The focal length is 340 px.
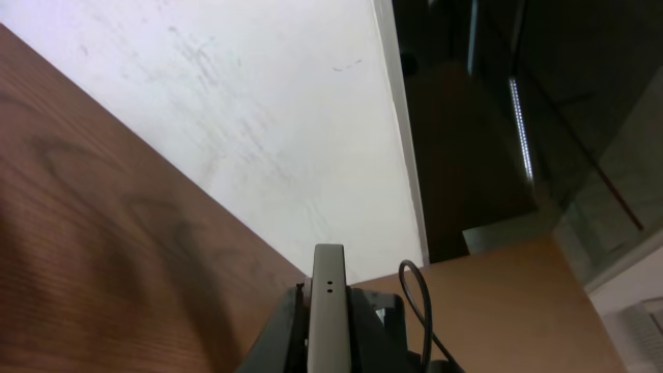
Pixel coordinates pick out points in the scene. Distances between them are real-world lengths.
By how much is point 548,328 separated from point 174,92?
1041 mm

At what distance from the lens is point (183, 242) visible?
1.690ft

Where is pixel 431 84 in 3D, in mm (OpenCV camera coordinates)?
(181, -191, 626)

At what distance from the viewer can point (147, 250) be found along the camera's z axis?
17.17 inches

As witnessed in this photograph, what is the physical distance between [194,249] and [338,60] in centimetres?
36.3

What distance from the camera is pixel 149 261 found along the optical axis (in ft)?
1.43

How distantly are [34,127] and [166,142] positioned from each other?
6.87 inches

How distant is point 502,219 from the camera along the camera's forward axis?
1.09 m

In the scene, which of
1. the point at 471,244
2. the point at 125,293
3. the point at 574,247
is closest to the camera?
the point at 125,293

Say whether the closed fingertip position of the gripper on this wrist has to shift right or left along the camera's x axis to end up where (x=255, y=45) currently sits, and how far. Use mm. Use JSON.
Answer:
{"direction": "left", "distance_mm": 92}

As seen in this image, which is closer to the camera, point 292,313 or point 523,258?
point 292,313

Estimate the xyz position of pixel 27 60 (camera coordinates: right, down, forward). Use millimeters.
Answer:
(-318, -131, 346)

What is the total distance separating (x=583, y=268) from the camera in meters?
2.45

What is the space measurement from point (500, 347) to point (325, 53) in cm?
91.7

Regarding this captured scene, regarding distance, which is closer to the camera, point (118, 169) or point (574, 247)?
point (118, 169)

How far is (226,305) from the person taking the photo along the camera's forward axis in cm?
58.0

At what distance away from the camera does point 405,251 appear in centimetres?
100.5

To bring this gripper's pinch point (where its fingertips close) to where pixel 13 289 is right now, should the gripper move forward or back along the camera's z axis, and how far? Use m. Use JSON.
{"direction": "forward", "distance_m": 0.183}

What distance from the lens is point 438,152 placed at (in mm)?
806

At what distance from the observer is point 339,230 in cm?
83.0

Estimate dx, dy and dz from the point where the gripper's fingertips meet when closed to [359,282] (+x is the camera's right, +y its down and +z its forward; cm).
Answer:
(9.0, 29.9, 107.9)

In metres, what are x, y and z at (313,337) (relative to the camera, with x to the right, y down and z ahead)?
(-0.004, 0.032, 0.072)

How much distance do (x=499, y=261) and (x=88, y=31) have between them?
109.1 cm

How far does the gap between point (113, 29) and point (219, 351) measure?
46.2 centimetres

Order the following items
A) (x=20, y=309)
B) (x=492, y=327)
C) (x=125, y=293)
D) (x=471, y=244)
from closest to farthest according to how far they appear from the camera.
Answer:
(x=20, y=309), (x=125, y=293), (x=492, y=327), (x=471, y=244)

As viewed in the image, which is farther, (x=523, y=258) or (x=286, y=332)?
(x=523, y=258)

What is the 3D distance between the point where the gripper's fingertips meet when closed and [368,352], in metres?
0.04
